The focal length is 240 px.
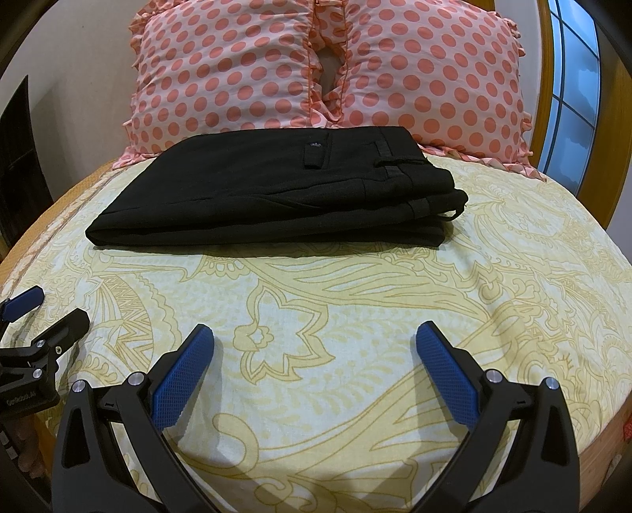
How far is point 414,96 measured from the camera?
1.010 feet

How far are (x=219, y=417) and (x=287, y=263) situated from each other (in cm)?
10.1

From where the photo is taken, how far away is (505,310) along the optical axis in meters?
0.108

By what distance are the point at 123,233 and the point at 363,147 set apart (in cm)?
24.8

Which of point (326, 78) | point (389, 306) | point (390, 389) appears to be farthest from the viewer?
point (326, 78)

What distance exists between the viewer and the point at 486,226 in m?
0.184

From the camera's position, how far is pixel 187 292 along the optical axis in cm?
13.7

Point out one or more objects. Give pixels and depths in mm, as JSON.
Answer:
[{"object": "yellow patterned sheet", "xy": [356, 316], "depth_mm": 125}]

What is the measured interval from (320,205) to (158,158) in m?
0.270

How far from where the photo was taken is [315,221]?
151 millimetres

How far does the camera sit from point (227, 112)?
1.176 ft

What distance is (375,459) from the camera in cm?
7.1

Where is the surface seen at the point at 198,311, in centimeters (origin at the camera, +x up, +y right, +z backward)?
(-3.1, -6.7, -12.7)

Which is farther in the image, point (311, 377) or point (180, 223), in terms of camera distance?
point (180, 223)

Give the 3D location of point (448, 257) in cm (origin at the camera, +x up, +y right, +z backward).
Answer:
(0.1, 9.4, -15.6)

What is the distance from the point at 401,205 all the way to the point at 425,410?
12.2cm

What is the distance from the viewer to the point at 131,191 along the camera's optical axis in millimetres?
211

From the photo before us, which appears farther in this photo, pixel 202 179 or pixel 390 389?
pixel 202 179
